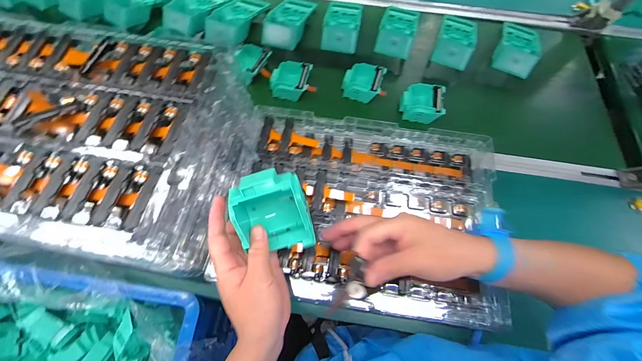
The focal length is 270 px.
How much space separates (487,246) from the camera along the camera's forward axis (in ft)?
0.858

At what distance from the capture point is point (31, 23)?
1.223 feet

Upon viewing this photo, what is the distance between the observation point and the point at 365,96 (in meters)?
0.575

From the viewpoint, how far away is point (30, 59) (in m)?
0.349

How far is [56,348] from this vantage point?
1.414 feet

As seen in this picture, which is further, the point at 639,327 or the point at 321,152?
the point at 321,152

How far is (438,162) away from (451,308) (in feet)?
0.713

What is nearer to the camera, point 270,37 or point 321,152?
point 321,152

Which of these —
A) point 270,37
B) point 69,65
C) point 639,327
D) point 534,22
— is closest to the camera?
point 639,327

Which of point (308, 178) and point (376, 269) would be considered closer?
point (376, 269)

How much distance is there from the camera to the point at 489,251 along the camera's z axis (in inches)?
10.23

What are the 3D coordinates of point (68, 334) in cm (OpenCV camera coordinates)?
(-40.9, 24.9, 44.0)

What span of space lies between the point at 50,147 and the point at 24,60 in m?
0.157

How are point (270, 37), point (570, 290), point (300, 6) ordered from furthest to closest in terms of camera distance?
point (300, 6) → point (270, 37) → point (570, 290)

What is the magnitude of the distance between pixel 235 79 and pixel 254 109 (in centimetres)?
6.5

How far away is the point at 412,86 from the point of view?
583 millimetres

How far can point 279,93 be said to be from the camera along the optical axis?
58.0 centimetres

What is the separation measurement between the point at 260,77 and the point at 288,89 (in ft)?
0.339

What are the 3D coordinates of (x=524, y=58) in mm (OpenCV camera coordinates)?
(458, -274, 612)

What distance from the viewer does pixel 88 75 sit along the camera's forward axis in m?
0.340

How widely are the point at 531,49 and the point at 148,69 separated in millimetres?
803

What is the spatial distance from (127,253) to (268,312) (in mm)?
298

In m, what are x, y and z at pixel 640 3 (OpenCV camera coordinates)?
(1.120, -0.618, 0.951)
